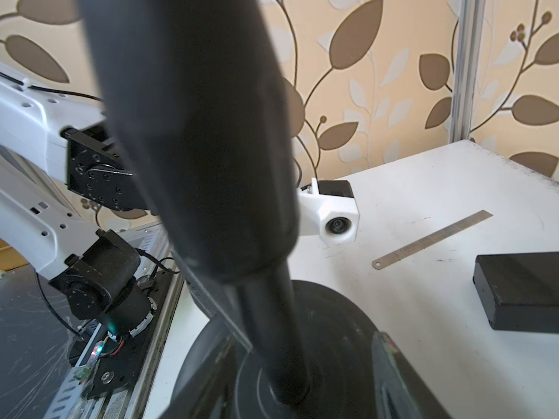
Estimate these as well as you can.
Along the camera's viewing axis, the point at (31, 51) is fifty-two centimetres out.
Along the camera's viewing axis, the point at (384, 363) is eight centimetres out.
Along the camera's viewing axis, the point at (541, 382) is twenty-two centimetres out.
